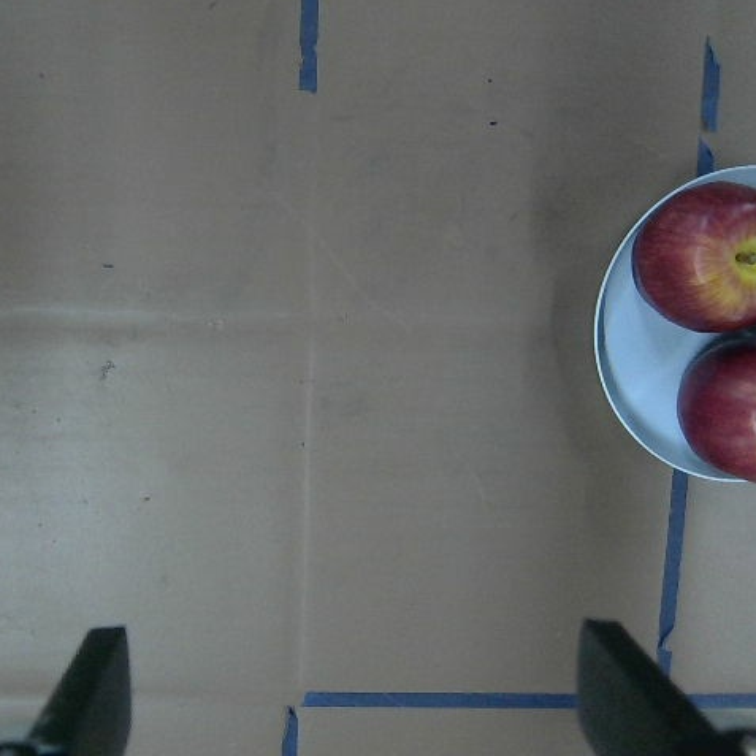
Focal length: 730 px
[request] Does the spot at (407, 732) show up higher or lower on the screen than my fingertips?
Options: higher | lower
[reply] lower
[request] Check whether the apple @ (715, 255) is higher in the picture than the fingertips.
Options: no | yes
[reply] yes
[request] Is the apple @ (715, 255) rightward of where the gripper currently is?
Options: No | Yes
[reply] Yes
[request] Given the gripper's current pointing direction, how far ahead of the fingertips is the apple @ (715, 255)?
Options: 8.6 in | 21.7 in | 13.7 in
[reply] 8.6 in
